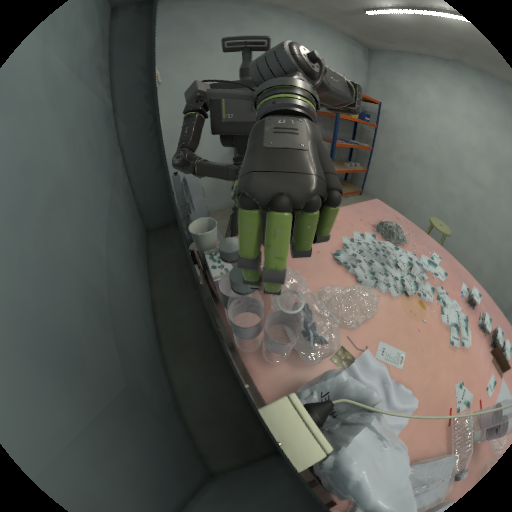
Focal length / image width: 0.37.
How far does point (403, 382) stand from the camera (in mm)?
282

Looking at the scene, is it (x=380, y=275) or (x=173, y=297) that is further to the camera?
(x=173, y=297)

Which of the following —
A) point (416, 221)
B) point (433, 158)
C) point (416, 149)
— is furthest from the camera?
point (416, 221)

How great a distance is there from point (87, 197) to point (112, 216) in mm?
344

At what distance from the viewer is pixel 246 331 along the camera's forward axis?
290mm

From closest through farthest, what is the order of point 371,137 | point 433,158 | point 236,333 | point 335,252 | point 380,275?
point 236,333 < point 380,275 < point 335,252 < point 433,158 < point 371,137

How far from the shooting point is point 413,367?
0.993ft

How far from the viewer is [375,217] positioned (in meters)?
0.793

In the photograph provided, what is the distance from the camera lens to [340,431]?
0.147 m

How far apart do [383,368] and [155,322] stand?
1343 mm

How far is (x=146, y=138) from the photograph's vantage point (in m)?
1.359

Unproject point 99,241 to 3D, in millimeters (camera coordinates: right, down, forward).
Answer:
(-732, -68, 683)

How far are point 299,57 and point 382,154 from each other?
318.4cm

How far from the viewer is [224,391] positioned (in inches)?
34.57

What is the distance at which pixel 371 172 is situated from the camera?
2.563 m

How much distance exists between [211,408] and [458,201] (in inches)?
129.11

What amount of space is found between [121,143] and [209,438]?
233.4 centimetres

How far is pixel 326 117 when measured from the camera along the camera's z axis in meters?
2.013

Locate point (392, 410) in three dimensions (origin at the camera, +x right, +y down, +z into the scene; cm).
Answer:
(29.3, 33.1, 23.8)

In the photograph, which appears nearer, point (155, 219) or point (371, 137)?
point (155, 219)

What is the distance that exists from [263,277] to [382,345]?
1.422ft

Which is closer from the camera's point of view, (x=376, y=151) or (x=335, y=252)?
(x=335, y=252)

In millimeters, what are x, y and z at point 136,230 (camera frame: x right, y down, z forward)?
(-1096, -234, 1509)
